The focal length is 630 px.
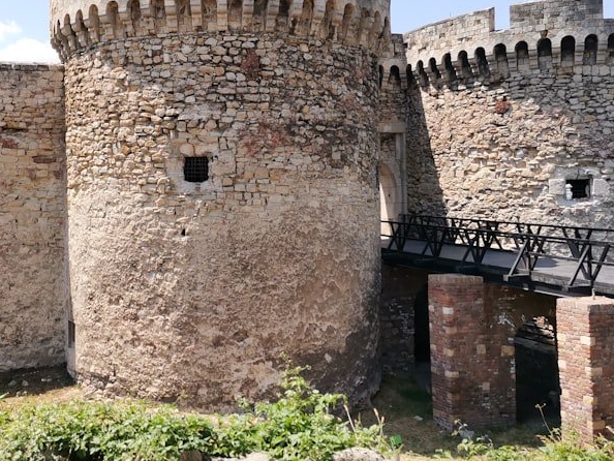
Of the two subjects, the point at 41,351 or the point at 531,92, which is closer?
the point at 41,351

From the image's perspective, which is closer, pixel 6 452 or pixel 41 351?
pixel 6 452

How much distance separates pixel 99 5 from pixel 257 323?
5.69m

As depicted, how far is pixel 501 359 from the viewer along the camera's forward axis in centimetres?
1224

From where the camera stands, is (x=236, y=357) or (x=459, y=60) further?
(x=459, y=60)

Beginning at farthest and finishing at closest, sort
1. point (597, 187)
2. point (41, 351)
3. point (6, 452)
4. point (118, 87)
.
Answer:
point (597, 187)
point (41, 351)
point (118, 87)
point (6, 452)

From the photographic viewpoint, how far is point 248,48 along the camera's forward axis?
965 cm

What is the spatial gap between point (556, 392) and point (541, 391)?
0.34m

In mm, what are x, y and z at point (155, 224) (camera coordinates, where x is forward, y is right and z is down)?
(9661, -2376, -88)

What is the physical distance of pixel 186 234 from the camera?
961 cm

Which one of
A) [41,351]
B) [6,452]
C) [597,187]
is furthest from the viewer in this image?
[597,187]

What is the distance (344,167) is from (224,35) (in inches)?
118

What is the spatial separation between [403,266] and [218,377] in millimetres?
6495

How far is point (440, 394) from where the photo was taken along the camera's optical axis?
1202cm

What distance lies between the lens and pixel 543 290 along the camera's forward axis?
11.3m

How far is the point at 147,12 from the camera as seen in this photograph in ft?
30.8

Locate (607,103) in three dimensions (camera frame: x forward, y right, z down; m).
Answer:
(15.36, 6.94, -3.00)

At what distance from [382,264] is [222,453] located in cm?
1128

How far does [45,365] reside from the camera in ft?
38.2

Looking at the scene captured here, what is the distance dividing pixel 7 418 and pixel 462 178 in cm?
1410

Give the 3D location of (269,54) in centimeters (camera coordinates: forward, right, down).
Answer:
(976, -60, -281)

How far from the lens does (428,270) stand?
554 inches

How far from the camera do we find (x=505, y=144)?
52.5ft
